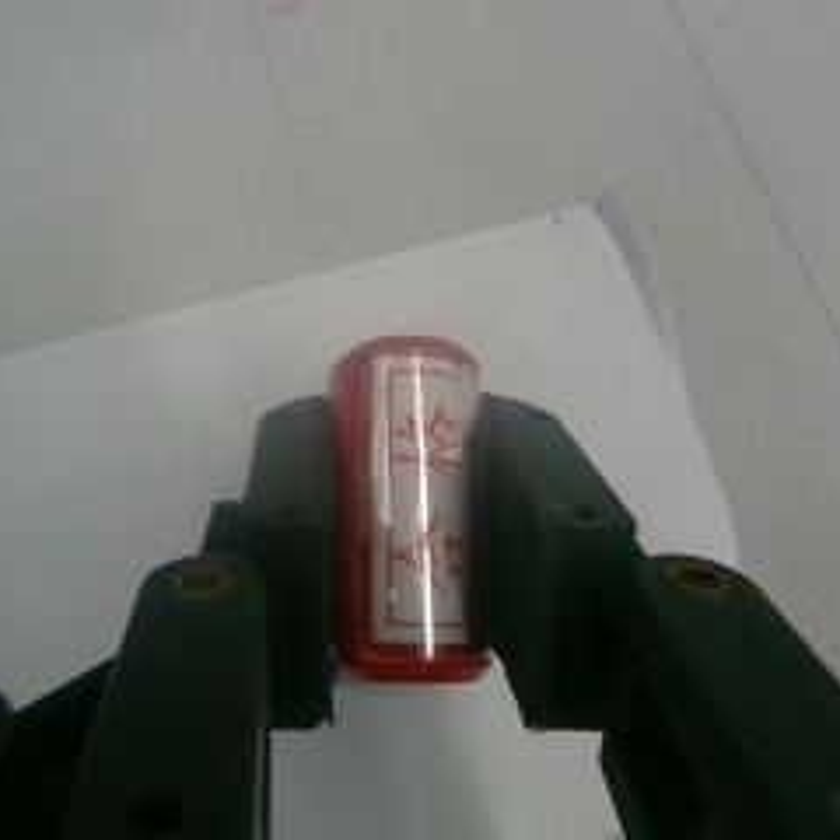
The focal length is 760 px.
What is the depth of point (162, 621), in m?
0.064
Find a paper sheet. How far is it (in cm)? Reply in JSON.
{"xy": [33, 467], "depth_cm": 13.5}
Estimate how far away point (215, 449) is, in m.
0.137
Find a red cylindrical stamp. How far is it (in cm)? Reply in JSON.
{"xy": [404, 393], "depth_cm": 9.3}
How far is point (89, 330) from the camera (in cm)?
14.4
